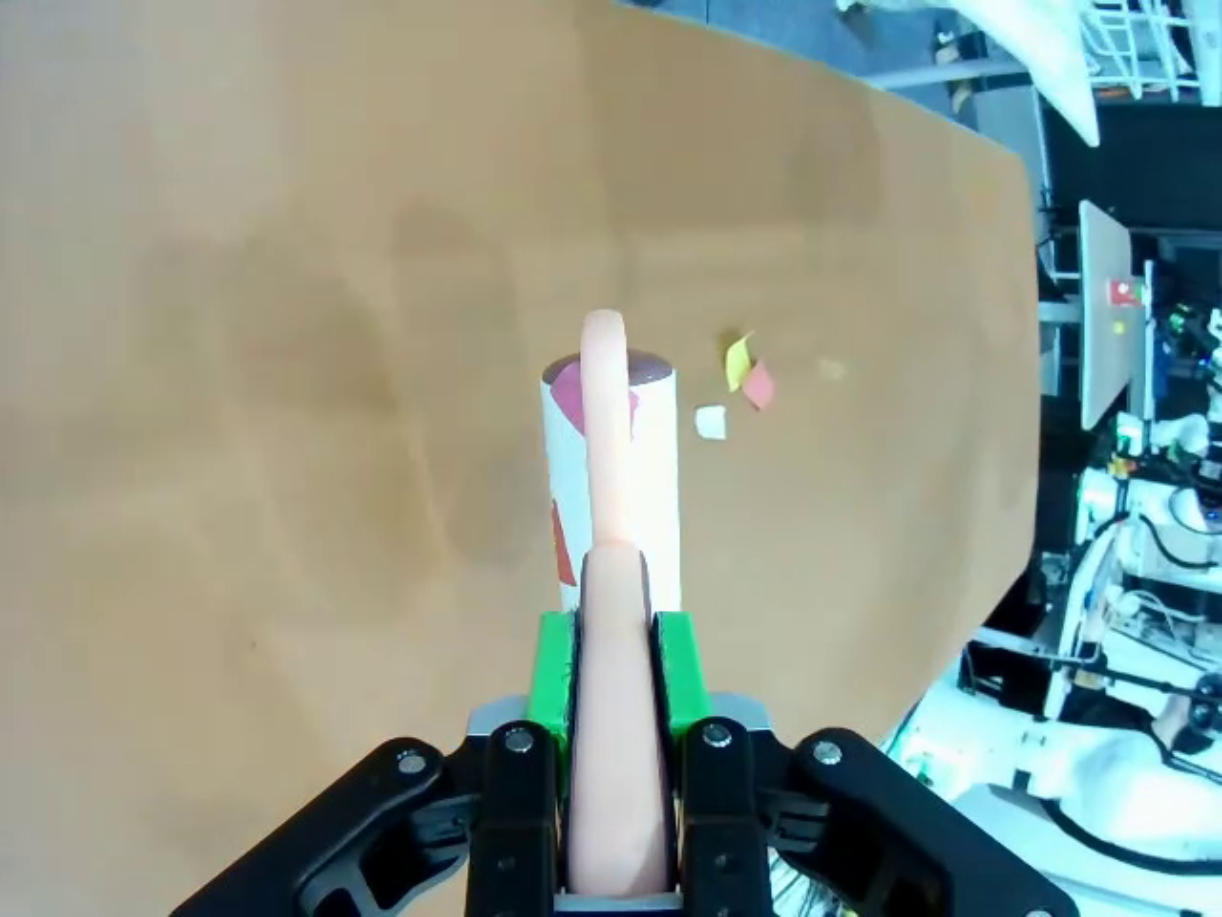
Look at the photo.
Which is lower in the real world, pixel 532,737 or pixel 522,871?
Pixel 532,737
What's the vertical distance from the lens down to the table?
9.6 inches
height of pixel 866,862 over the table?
8.2 inches
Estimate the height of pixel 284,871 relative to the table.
6.2 inches
